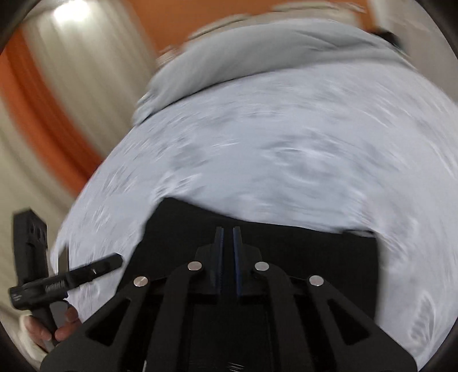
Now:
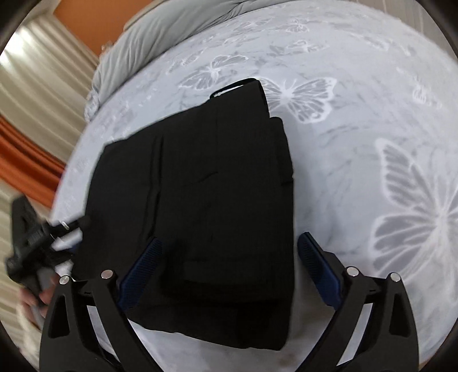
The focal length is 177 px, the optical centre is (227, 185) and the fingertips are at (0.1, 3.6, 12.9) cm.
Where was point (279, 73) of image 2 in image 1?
[380, 198]
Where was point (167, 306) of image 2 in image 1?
out of view
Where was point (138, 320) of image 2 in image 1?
out of view
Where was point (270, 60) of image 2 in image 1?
[369, 170]
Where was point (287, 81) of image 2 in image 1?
[384, 211]
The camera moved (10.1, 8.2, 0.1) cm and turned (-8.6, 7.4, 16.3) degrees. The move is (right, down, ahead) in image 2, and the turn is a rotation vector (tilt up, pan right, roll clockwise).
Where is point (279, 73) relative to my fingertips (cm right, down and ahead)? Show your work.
In image 1: (380, 198)
Lens distortion: too large to triangulate
Depth by eye ~ 18.8 cm
Right of the camera ~ 6.7 cm
Down from the camera ~ -14.5 cm
Offset = (right, down, depth) - fingertips = (6.7, -14.5, 18.8) - (0.1, 3.6, 12.9) = (6.6, -18.1, 5.9) cm
Is that point where the fingertips would close? no
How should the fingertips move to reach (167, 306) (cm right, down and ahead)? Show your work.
In image 1: out of view, so can't triangulate
Depth by eye ~ 11.1 cm
Right of the camera ~ -4.9 cm
Down from the camera ~ 9.7 cm
Offset = (right, down, depth) - fingertips = (-4.9, 9.7, 11.1) - (0.1, 3.6, 12.9) = (-5.0, 6.1, -1.8) cm
Is that point where the fingertips would close? no
